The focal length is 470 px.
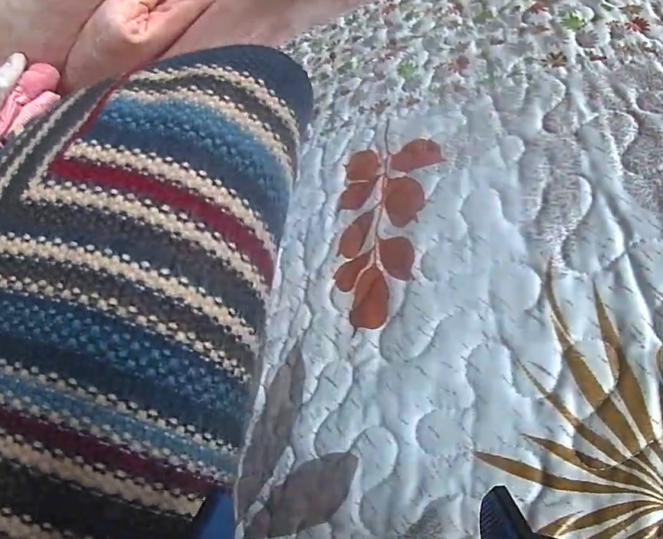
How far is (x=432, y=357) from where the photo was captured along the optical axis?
16.1 cm

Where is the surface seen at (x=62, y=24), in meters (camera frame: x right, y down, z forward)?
(-0.446, -0.441, 0.621)

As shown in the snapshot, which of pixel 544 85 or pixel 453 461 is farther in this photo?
pixel 544 85

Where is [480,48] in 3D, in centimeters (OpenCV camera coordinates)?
(7.7, -12.5, 22.9)

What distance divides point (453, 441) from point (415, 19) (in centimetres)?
26.9

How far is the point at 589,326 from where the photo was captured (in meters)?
0.131

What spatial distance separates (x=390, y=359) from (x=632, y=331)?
0.088 metres

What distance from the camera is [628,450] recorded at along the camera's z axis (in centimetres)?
10.6

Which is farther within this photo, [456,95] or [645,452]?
[456,95]

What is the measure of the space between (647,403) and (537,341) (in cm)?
4.2

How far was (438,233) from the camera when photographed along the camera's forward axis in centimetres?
18.4

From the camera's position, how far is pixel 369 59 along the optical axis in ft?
0.943

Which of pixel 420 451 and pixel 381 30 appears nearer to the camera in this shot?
pixel 420 451

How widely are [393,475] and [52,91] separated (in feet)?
2.891

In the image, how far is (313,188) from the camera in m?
0.249

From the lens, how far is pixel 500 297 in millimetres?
156

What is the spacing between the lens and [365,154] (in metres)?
0.236
